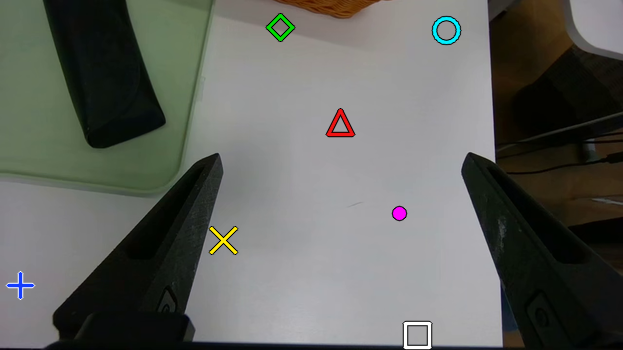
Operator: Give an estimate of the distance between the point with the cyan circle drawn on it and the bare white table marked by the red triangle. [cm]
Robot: 23.9 centimeters
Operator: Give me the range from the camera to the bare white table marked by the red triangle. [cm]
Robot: 39.3 centimeters
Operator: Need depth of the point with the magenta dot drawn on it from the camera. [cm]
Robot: 38.7 centimeters
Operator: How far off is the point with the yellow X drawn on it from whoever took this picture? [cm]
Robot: 32.9 centimeters
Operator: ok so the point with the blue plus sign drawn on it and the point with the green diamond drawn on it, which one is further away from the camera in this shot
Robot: The point with the green diamond drawn on it
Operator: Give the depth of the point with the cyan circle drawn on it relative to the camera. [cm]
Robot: 47.3 centimeters
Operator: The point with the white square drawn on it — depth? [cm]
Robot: 36.1 centimeters
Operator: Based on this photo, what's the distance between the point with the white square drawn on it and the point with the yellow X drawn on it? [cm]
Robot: 24.5 centimeters
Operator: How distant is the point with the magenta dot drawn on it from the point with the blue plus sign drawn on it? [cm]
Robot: 38.4 centimeters
